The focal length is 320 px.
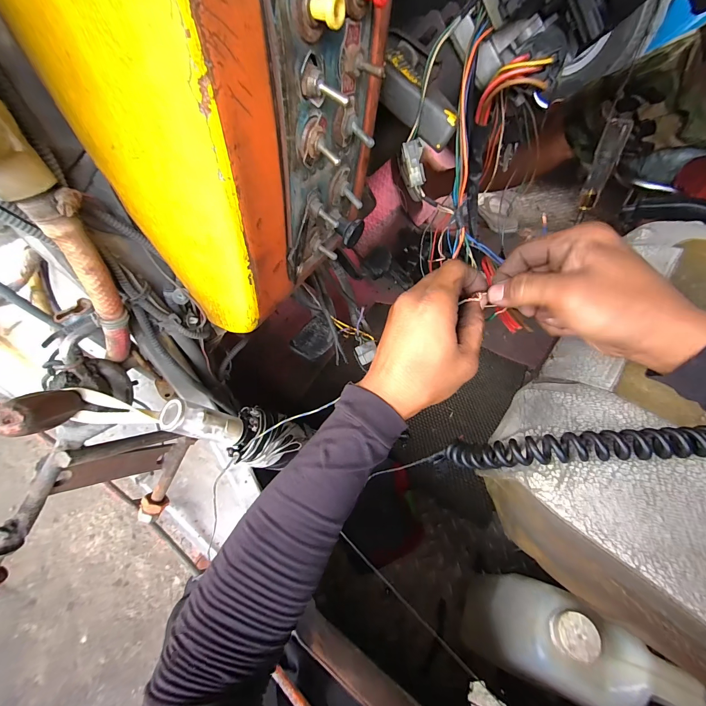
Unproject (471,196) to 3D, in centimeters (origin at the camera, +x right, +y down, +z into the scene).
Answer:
(13.9, -18.4, 38.0)

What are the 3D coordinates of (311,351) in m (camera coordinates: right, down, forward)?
(-0.070, -0.003, 0.548)

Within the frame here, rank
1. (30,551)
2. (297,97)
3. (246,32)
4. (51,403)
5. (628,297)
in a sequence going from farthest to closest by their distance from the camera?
(30,551) > (51,403) > (628,297) > (297,97) > (246,32)

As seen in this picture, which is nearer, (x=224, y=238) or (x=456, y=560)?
(x=224, y=238)

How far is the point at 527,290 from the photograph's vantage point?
23.3 cm

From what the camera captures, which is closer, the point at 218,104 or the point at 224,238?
the point at 218,104

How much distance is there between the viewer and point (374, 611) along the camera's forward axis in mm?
482

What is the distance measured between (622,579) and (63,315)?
0.482m

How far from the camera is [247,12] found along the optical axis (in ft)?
0.436

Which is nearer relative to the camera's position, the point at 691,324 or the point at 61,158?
the point at 691,324

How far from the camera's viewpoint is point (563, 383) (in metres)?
0.316

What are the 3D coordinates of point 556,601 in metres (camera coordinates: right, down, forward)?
(0.179, 0.219, 0.285)

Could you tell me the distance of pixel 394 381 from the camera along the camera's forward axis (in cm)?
25.0

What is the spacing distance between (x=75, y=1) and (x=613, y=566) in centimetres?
43.7

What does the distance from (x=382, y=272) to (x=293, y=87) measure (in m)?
0.546

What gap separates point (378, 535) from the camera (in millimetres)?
552

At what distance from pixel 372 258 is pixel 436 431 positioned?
38.9 cm

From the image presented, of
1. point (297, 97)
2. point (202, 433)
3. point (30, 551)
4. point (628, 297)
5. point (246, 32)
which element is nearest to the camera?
point (246, 32)

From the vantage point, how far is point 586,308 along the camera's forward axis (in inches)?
8.14

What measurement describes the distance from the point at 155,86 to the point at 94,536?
142.6 cm

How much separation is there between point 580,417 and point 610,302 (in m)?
0.125

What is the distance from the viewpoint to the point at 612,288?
0.662ft

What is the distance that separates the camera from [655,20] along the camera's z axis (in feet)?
5.390
